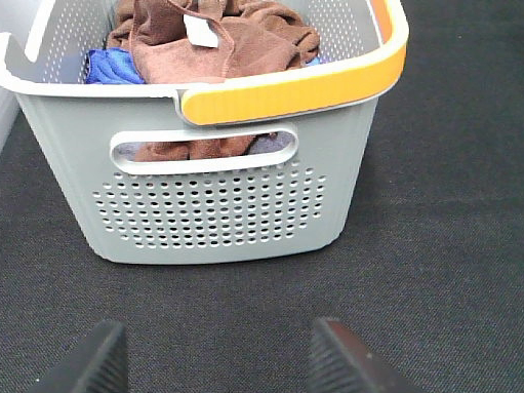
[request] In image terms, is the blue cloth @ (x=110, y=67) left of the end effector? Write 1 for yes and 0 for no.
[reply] 1
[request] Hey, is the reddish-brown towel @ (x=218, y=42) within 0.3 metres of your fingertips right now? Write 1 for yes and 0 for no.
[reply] 0
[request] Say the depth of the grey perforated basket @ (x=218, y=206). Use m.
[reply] 0.374 metres.
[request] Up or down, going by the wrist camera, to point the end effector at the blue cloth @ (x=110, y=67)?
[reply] Up, in its own frame.
